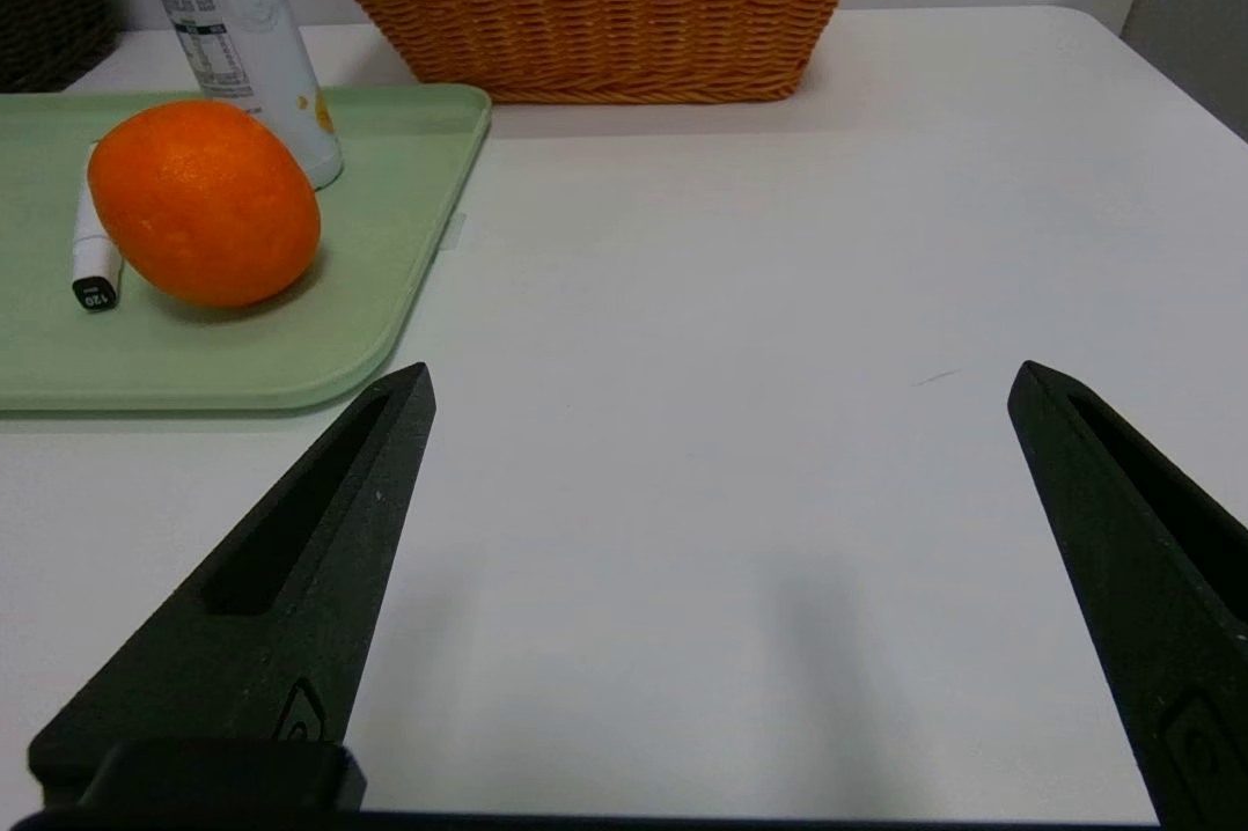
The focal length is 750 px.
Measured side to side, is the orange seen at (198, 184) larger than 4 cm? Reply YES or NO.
YES
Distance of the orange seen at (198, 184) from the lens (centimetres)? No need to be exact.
Seen from the camera, the orange seen at (198, 184) lies at a depth of 26 cm.
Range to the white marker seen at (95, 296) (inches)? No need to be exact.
The camera sees the white marker seen at (95, 296) at a depth of 12 in.
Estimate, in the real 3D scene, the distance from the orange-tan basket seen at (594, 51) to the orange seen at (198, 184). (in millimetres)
The distance separating the orange-tan basket seen at (594, 51) and the orange seen at (198, 184) is roughly 231 mm.
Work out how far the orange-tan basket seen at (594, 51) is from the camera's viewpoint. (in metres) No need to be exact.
In this image, the depth of the orange-tan basket seen at (594, 51) is roughly 0.41 m.
